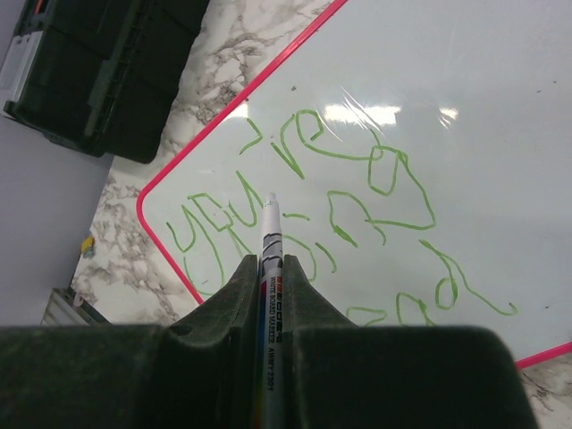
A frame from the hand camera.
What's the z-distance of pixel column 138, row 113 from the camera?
56.6 centimeters

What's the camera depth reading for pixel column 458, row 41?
21.0 centimeters

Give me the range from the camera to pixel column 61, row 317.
69.1 centimeters

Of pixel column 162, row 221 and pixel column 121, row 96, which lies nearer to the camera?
pixel column 162, row 221

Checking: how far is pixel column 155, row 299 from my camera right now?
53.6 centimeters

